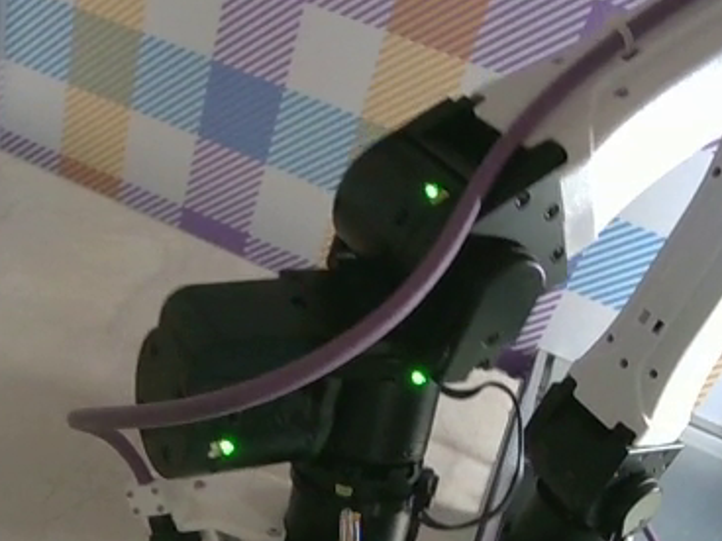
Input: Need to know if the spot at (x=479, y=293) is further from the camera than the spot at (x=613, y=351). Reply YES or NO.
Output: NO
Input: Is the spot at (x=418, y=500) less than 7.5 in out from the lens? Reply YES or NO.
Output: NO
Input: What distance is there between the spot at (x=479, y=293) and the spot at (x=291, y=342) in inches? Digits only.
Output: 2.6
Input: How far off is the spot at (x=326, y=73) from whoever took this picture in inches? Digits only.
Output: 32.0
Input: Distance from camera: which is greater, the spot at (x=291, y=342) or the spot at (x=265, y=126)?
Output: spot at (x=265, y=126)
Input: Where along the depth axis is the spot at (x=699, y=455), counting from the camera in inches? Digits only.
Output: 29.3
